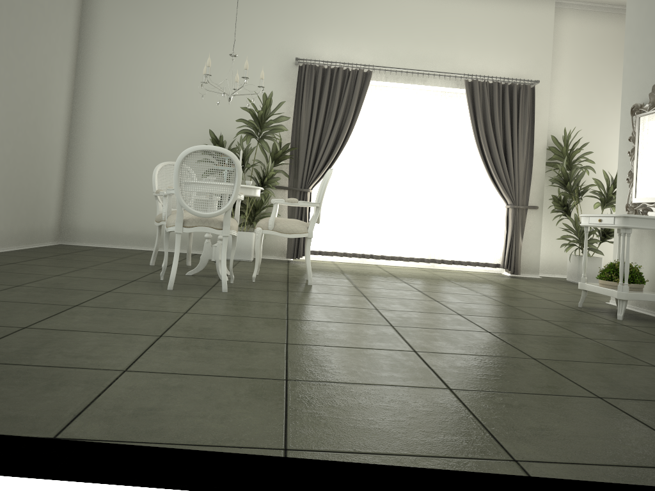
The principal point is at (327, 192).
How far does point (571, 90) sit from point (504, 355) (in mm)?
6433

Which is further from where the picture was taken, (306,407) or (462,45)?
(462,45)

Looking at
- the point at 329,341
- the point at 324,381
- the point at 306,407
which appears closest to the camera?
the point at 306,407

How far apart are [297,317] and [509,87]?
546 centimetres

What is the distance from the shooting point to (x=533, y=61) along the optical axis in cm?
784

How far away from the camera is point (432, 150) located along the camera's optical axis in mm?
7664

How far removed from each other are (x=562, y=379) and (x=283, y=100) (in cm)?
579

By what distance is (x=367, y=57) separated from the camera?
7.68 meters

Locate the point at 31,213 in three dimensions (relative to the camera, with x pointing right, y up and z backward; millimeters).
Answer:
(-3386, -248, -6450)

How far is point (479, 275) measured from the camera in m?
7.30

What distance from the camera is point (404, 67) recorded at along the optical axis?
7709mm

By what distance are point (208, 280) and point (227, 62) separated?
376 centimetres

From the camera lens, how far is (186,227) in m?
4.15

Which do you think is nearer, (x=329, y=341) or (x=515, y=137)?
(x=329, y=341)

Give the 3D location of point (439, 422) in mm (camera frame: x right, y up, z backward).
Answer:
(346, -717, -1753)

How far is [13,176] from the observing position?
597 cm

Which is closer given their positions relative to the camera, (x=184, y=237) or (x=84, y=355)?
(x=84, y=355)

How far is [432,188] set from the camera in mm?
7620

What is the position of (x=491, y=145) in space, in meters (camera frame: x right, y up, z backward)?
(2.17, 0.62, -7.49)

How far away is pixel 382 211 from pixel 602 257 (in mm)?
3341

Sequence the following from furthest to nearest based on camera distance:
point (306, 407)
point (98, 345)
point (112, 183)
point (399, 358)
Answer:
point (112, 183) → point (399, 358) → point (98, 345) → point (306, 407)

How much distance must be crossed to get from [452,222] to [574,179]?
1.65 metres

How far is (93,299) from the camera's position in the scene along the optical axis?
11.3ft
